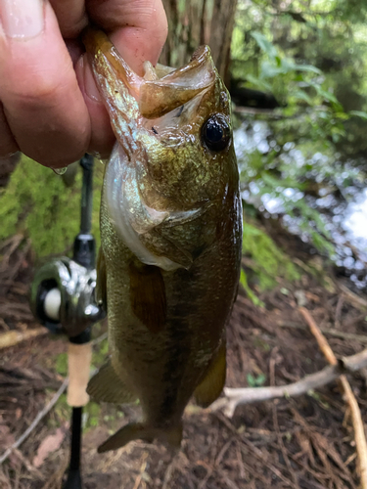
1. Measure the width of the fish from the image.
2.6 inches
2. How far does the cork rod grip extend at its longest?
1.7 inches
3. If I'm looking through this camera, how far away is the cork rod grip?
12.6 inches
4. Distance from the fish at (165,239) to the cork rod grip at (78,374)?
6.1 inches
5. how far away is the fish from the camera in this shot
8.5 inches
